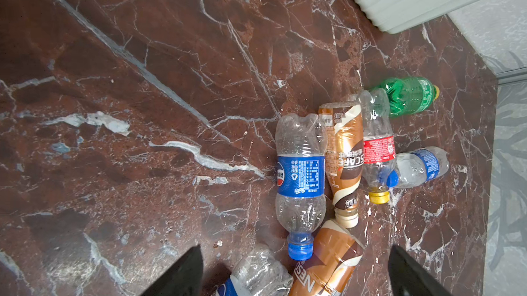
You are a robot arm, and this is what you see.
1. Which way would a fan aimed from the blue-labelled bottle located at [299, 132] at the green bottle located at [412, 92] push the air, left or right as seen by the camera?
right
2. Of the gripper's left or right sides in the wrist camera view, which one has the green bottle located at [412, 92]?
right
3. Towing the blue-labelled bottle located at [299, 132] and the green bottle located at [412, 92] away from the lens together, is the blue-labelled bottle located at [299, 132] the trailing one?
yes
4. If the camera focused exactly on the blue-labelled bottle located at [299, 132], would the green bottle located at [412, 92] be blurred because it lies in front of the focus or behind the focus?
behind the focus
